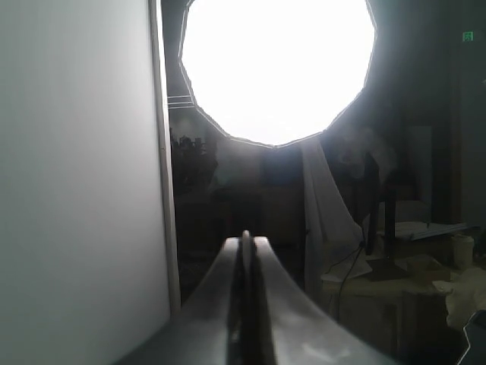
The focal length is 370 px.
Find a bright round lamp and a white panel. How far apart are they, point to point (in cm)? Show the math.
Bright round lamp: pixel (277, 68), depth ≈ 178.1 cm
White panel: pixel (76, 182), depth ≈ 93.3 cm
Difference across the image ≈ 76.8 cm
Depth difference = 178.1 - 93.3 = 84.8 cm
Straight-line distance = √(difference across the image² + depth difference²) = √(76.8² + 84.8²) = 114.4 cm
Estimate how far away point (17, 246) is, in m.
0.746
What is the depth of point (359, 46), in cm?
167.1
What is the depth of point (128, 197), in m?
1.201
